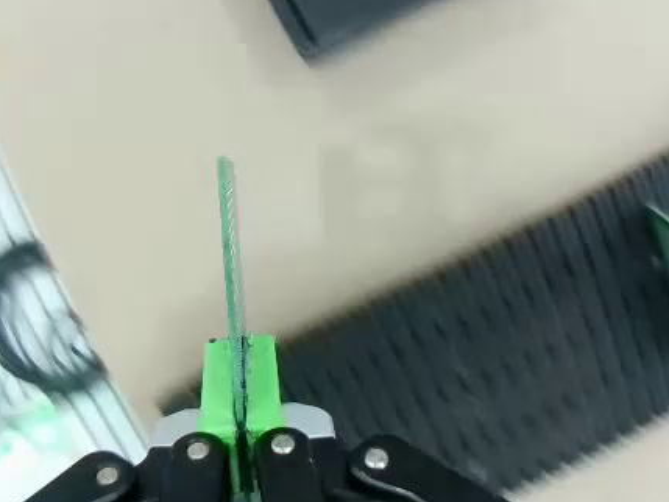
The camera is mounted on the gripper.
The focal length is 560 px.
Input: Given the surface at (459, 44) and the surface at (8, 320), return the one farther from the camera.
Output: surface at (8, 320)
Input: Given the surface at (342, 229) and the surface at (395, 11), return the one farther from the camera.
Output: surface at (342, 229)
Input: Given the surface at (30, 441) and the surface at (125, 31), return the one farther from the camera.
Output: surface at (30, 441)
